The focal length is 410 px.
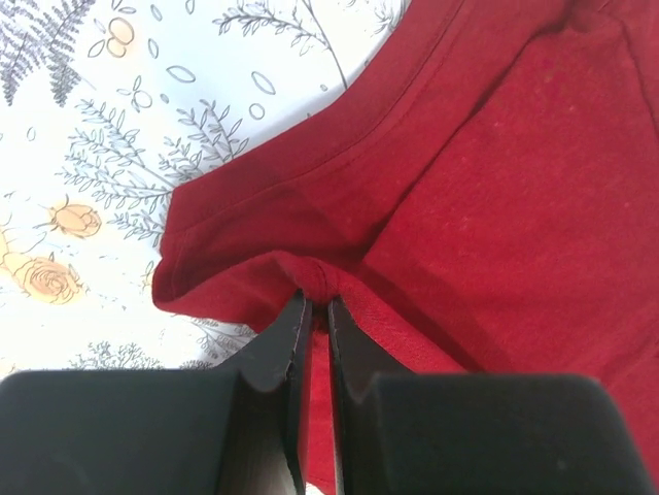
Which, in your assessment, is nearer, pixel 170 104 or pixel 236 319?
pixel 170 104

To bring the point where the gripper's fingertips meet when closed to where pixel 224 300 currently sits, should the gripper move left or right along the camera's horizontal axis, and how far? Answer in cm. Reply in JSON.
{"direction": "left", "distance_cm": 4.2}

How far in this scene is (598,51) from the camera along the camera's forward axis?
0.16 metres

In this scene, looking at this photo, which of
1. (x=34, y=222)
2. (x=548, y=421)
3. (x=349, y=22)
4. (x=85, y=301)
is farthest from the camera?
(x=85, y=301)

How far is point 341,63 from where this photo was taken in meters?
0.16

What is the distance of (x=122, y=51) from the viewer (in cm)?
15.1

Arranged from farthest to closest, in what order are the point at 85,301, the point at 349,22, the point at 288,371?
the point at 85,301
the point at 349,22
the point at 288,371

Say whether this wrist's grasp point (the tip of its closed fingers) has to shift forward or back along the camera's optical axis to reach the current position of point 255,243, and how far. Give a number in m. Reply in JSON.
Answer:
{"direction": "forward", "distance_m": 0.039}

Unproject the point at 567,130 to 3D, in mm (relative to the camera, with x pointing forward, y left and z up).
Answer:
(175, -108, 53)

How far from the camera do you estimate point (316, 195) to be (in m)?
0.18

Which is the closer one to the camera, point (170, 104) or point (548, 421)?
point (548, 421)

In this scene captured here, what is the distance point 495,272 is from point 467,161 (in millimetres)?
63

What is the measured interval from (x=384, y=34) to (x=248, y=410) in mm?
153

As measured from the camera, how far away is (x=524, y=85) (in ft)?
0.54

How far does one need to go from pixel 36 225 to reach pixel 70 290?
0.118 feet

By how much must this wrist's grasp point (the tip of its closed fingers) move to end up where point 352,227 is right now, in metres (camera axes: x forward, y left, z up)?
(0.042, -0.016, 0.029)

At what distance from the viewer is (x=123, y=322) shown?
0.21 m

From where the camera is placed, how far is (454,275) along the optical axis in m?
0.20

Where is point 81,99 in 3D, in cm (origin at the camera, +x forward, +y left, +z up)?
(15.8, 9.5, 6.0)

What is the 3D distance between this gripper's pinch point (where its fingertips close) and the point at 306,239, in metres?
0.05

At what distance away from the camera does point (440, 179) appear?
182 mm

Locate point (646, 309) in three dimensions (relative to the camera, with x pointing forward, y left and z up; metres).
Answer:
(0.225, -0.184, -0.033)

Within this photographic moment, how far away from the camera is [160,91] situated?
15.8 cm

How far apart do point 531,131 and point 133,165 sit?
173 mm

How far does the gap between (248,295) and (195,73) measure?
92mm

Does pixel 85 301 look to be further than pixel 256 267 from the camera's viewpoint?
Yes

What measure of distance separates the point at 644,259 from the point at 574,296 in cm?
3.9
